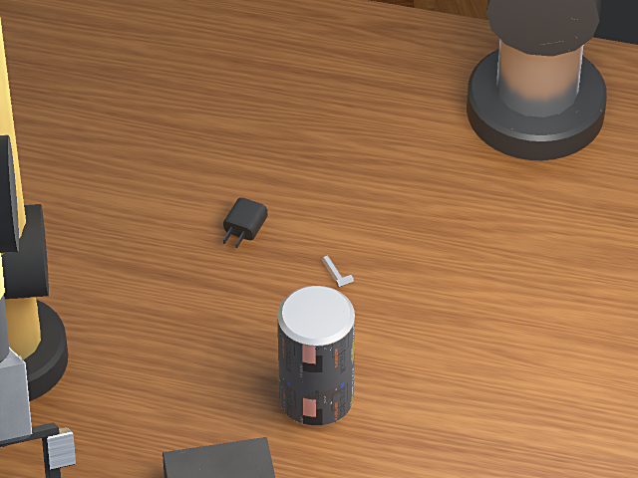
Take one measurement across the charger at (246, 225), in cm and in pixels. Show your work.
True size ≈ 3.3 cm
Opposite edges: (227, 214), (257, 232)
Size in the image = √((257 − 227)² + (232 − 214)²) = 35 px
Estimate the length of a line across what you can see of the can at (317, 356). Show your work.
True size ≈ 6.4 cm
Opposite edges: (278, 356), (353, 356)
Size in the image = 353 − 278 = 75 px
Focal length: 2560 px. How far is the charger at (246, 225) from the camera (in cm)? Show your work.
Distance = focal length × true size ÷ size in the image = 2560 × 3.3 ÷ 35 = 241.4 cm
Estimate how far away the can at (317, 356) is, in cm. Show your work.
Distance = focal length × true size ÷ size in the image = 2560 × 6.4 ÷ 75 = 218.5 cm
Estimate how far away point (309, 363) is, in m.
2.19
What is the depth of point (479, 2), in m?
3.14
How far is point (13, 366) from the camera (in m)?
1.76
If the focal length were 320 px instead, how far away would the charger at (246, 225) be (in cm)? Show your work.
Distance = focal length × true size ÷ size in the image = 320 × 3.3 ÷ 35 = 30.2 cm
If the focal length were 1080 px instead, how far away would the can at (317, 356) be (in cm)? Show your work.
Distance = focal length × true size ÷ size in the image = 1080 × 6.4 ÷ 75 = 92.2 cm
